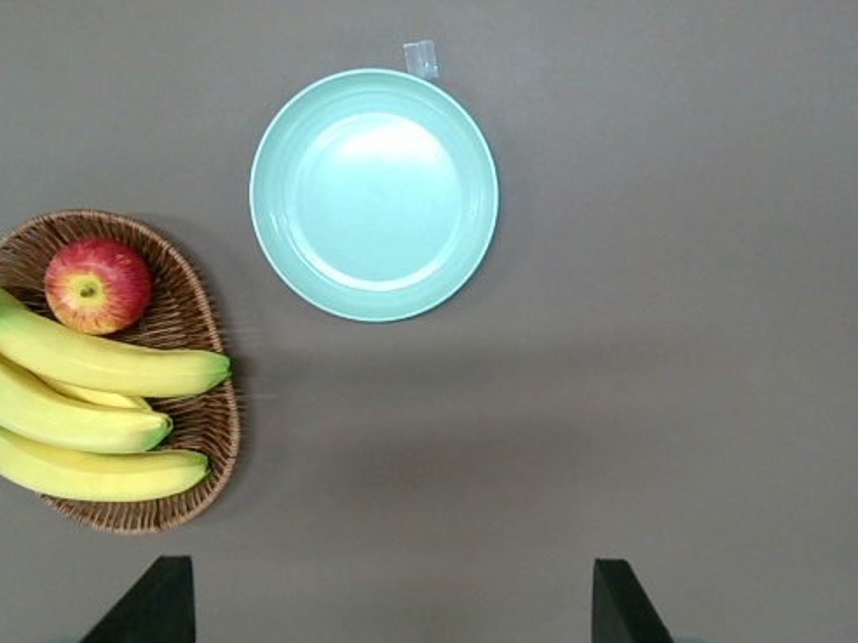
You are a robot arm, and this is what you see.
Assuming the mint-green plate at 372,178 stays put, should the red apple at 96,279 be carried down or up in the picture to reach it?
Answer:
Up.
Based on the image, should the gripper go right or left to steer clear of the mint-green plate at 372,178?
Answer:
Right.
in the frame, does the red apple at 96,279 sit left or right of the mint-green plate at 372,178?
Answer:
Left.
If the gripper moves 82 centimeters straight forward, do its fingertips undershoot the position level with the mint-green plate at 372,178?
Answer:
No.
